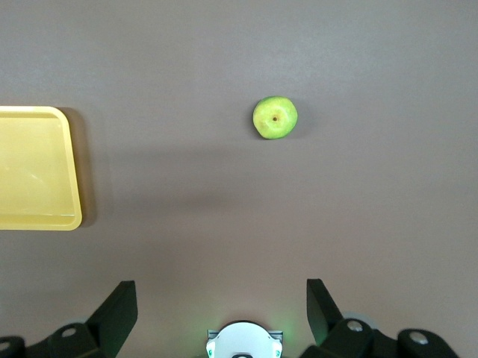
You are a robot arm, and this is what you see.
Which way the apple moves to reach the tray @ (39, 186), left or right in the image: left.
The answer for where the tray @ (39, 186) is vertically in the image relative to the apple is down.
